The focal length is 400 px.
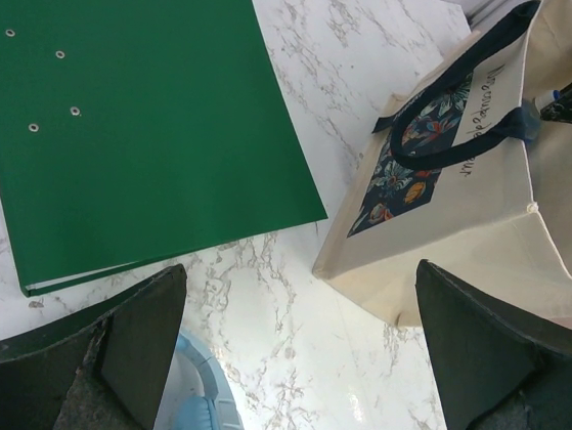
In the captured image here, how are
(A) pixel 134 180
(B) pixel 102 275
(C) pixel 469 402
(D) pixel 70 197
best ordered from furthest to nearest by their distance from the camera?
(B) pixel 102 275 > (A) pixel 134 180 > (D) pixel 70 197 > (C) pixel 469 402

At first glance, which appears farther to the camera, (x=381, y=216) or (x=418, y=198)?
(x=381, y=216)

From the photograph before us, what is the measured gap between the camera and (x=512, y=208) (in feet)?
0.880

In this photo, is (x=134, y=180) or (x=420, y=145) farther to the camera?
(x=420, y=145)

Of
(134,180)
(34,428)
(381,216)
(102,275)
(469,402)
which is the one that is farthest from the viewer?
(381,216)

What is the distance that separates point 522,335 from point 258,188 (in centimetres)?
34.5

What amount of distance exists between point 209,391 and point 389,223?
234mm

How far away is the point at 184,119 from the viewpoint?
0.390 m

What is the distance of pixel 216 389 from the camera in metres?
0.338

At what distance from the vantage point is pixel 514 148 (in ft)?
0.976

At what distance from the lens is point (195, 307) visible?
402 millimetres

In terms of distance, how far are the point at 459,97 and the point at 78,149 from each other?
40.6cm

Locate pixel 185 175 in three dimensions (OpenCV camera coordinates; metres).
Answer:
(-0.091, -0.036, 0.372)

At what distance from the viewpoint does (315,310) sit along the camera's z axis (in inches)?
18.20

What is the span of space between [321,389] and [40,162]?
34.8 centimetres

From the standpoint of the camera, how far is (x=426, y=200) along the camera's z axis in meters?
0.374

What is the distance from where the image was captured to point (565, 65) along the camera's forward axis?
1.494ft

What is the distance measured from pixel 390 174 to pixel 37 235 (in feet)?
1.173

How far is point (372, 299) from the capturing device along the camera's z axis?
1.526 feet

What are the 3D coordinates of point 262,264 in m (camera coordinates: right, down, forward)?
(-0.026, 0.055, 0.449)

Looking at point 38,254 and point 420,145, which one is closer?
point 38,254

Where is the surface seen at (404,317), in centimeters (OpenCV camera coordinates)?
(14.7, 12.7, 48.7)

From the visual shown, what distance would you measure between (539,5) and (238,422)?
478 mm
